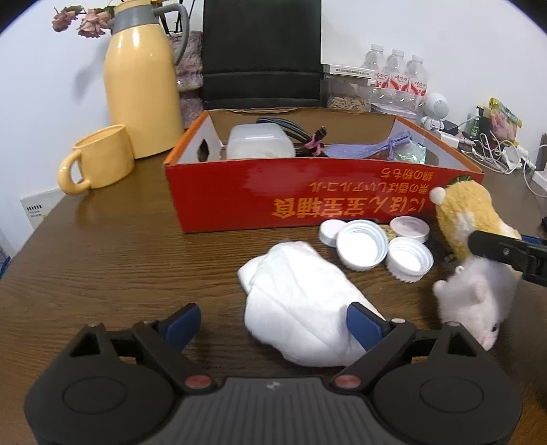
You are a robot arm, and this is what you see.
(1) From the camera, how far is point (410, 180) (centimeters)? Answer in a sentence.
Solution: The distance between the lens and point (410, 180) is 20.7 centimeters.
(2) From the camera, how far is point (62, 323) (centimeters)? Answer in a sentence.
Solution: The distance between the lens and point (62, 323) is 15.0 centimeters.
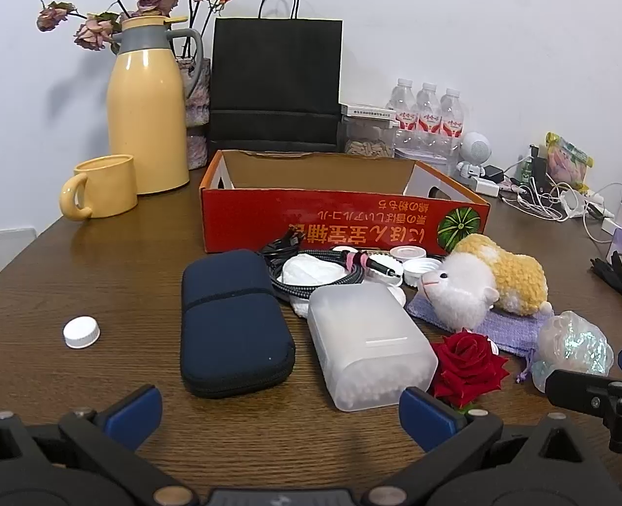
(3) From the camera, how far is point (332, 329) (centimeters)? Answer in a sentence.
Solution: The distance between the lens and point (332, 329) is 21.6 centimeters.
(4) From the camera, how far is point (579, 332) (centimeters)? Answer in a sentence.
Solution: The distance between the lens and point (579, 332) is 20.6 centimeters.
